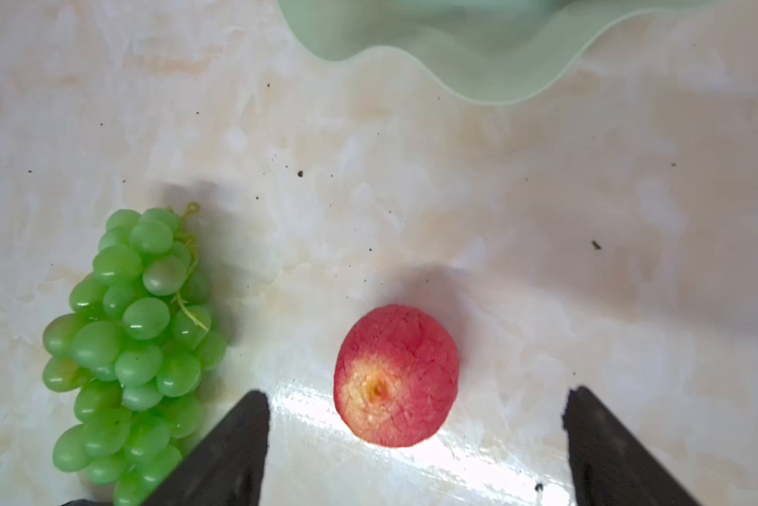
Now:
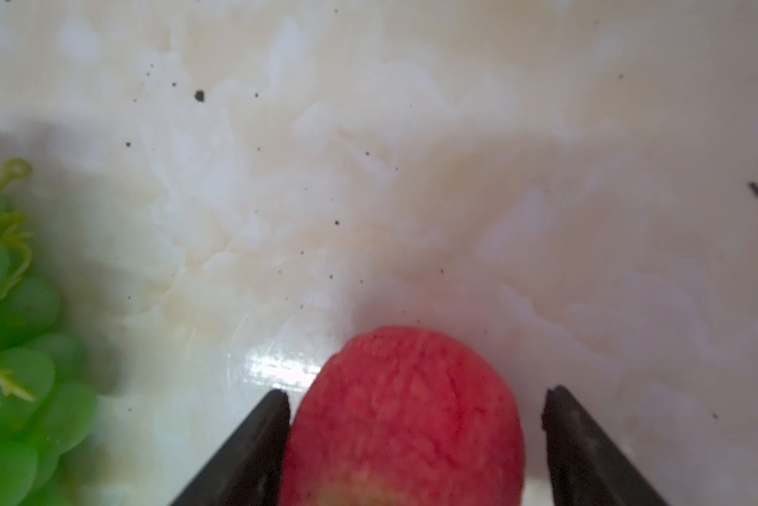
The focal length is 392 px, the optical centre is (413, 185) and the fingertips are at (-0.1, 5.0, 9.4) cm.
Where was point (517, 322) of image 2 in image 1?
[467, 312]
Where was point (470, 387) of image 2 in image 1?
[429, 330]
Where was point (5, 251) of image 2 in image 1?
[189, 253]
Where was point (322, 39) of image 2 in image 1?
[370, 148]
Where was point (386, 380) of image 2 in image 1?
[388, 321]
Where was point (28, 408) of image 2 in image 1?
[199, 338]
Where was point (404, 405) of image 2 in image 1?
[395, 330]
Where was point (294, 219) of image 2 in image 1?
[347, 246]
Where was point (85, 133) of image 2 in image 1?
[233, 189]
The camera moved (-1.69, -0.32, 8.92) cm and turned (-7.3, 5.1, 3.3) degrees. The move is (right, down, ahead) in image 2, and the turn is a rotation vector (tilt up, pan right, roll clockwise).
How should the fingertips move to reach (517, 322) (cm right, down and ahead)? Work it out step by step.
In image 1: (467, 312)
Lens distortion: small
With the camera's turn undone = (467, 312) rotated by (7.3, -5.1, -3.3) degrees = (436, 256)
Disparity in x = 436 - 517 = -81 px
Pixels from centre = 436 - 413 = 23 px
Depth = (focal length * move right - pixels from centre * move ahead) / disparity = (392 * (-1.69) - 23 * 8.92) / (-81) = (-662.48 - 205.16) / (-81) = -867.64 / (-81) = 10.7 cm
Right of the camera ≈ 2.9 cm
Down from the camera ≈ 3.5 cm
From the fingertips = (right, down, depth) - fingertips = (2.9, 3.5, 10.7) - (-0.1, 5.0, 9.4) = (3.0, -1.5, 1.3) cm
Is that point where the fingertips would close? no
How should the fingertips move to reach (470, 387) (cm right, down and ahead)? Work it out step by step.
In image 1: (429, 330)
Lens distortion: small
With the camera's turn undone = (429, 330) rotated by (7.3, -5.1, -3.3) degrees = (401, 275)
Disparity in y = 275 - 387 = -112 px
Pixels from centre = 275 - 185 = 90 px
Depth = (focal length * move down - pixels from centre * move ahead) / disparity = (392 * (-0.32) - 90 * 8.92) / (-112) = (-125.44 - 802.8) / (-112) = -928.24 / (-112) = 8.3 cm
Right of the camera ≈ 1.2 cm
Down from the camera ≈ 4.0 cm
From the fingertips = (right, down, depth) - fingertips = (1.2, 4.0, 8.3) - (-0.1, 5.0, 9.4) = (1.3, -1.0, -1.1) cm
Is that point where the fingertips would close? maybe
